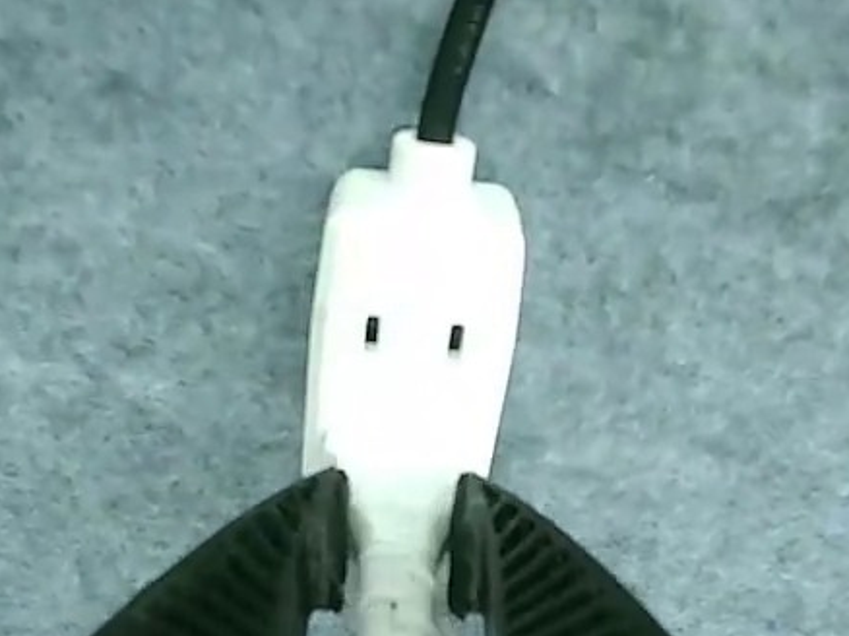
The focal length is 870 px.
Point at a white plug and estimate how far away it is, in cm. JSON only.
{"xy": [423, 241], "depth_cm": 11.4}
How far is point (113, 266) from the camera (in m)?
0.139
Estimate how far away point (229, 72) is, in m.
0.124
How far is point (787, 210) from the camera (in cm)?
13.0
